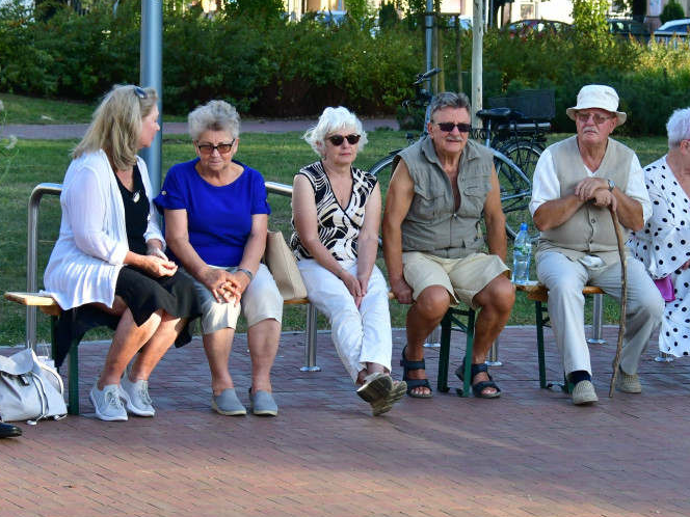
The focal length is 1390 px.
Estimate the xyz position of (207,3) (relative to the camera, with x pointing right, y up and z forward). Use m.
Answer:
(-4.85, 8.99, 49.11)

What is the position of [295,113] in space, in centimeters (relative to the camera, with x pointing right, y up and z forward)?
(-82, 242, 2322)

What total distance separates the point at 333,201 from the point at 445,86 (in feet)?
44.6

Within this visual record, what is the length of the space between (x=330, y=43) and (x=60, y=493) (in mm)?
19024

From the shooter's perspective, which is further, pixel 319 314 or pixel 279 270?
pixel 319 314

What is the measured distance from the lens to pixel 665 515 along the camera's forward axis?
5.01 metres

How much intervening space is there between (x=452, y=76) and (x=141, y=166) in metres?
15.5

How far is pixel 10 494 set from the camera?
5.07 metres

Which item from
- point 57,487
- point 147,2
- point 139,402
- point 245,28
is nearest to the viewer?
point 57,487

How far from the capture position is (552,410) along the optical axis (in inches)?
262

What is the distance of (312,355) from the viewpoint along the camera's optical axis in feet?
24.4

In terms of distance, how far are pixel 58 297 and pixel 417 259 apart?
1.81 metres

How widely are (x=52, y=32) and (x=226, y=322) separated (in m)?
17.7

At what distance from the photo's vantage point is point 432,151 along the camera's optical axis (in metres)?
7.04

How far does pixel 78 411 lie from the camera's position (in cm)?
637

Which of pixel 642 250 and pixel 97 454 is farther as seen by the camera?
pixel 642 250

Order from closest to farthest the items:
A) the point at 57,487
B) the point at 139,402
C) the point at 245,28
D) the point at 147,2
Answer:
1. the point at 57,487
2. the point at 139,402
3. the point at 147,2
4. the point at 245,28

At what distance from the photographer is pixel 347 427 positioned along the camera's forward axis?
6.25 m

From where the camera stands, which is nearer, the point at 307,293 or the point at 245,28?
the point at 307,293

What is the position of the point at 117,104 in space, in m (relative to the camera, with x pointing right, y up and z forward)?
(-1.03, 0.70, 6.33)

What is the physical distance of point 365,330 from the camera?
6.60 metres

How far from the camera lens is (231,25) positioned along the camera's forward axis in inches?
930

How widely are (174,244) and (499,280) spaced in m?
1.60
